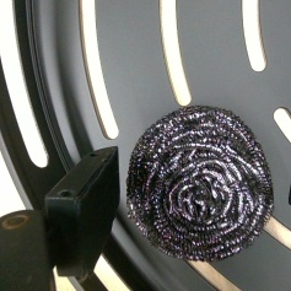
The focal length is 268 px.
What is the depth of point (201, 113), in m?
0.102
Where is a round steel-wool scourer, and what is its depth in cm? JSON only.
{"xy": [200, 190], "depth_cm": 9.8}
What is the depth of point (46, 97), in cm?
13.6
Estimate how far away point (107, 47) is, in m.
0.134
